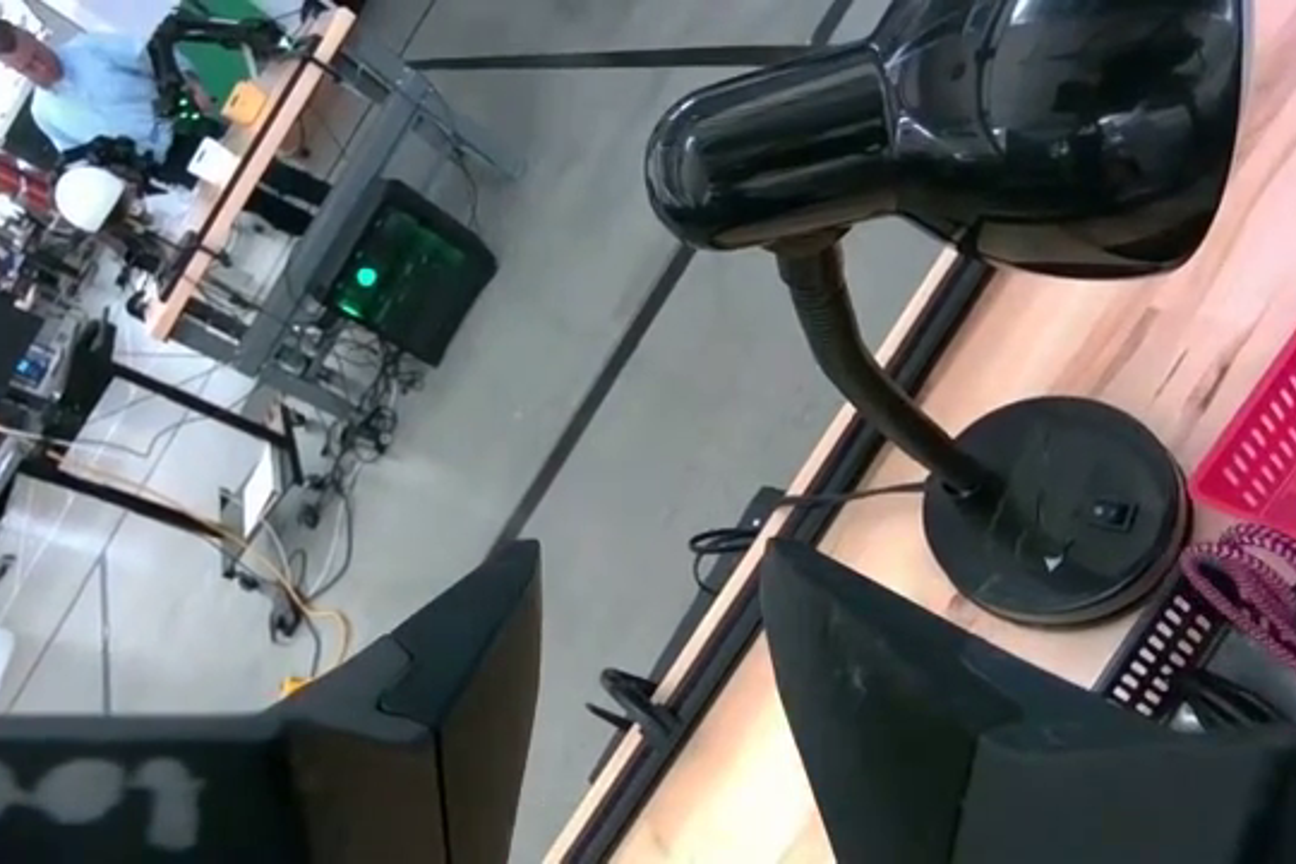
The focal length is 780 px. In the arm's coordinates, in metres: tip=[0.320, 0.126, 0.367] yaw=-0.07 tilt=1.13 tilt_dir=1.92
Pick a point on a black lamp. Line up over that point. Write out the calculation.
Black lamp: pixel (1023, 121)
Where the gripper would land: (1167, 861)
Error right in the image ~ 0.069 m, after correcting for the viewing angle (in raw pixels, the point is left of the landing spot)
Error up in the image ~ 0.153 m
Image right, in the arm's axes = (cos(yaw), sin(yaw)) = (cos(-0.07), sin(-0.07)) = (0.998, -0.070)
Image up, in the arm's axes = (-sin(yaw), cos(yaw)) = (0.070, 0.998)
Move = error right * image right + error up * image up = 0.069 * (0.998, -0.070) + 0.153 * (0.070, 0.998) = (0.080, 0.148) m
Goal = tip + move = (0.320, 0.126) + (0.080, 0.148) = (0.400, 0.274) m
Length of the move = sqrt(0.080**2 + 0.148**2) = 0.168 m
Lined up before moving (within 0.02 m)? 0.168 >= 0.02, so no
